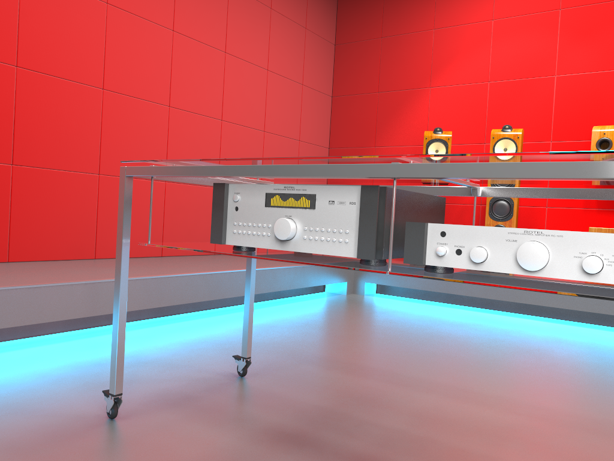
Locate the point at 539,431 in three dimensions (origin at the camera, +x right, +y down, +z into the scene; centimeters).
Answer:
(66, 57, 151)

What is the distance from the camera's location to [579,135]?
3.94 m

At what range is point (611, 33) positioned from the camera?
3.83m

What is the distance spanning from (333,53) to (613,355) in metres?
3.69

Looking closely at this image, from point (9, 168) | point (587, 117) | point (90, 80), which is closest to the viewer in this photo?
point (9, 168)

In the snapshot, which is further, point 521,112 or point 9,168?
point 521,112

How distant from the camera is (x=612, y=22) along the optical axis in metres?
3.83

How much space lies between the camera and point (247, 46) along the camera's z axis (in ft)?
13.6

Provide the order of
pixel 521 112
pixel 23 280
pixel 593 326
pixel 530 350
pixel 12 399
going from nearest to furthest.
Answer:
1. pixel 12 399
2. pixel 23 280
3. pixel 530 350
4. pixel 593 326
5. pixel 521 112

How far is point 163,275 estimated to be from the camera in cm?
256

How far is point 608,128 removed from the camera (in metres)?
3.65

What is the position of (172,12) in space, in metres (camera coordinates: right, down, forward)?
(-0.88, -1.44, 3.51)

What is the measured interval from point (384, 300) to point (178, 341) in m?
1.91

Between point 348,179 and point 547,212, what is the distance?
305 cm

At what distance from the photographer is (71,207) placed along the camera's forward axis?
9.85 ft

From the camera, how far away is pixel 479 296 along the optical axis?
356 cm

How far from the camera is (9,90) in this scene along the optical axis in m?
2.69

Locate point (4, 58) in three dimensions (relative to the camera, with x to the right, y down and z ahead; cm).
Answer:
(-151, -86, 266)

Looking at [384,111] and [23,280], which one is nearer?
[23,280]

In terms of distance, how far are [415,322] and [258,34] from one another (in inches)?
102

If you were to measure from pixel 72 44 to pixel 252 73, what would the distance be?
154 centimetres

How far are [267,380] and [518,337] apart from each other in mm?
1592

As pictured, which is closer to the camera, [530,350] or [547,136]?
[530,350]
